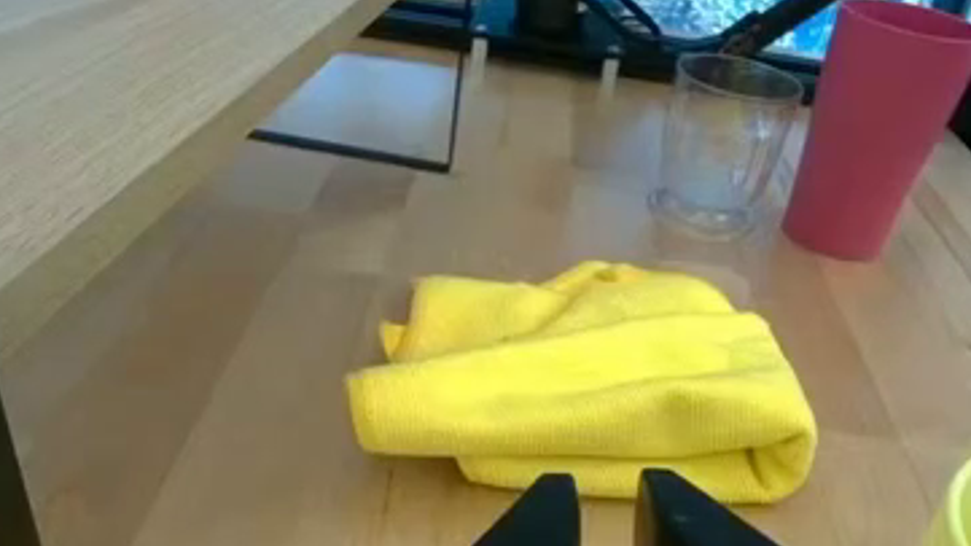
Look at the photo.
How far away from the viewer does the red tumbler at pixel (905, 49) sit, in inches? 17.0 inches.
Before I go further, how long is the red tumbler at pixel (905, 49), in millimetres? 141 millimetres.
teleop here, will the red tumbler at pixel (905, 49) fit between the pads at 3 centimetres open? No.
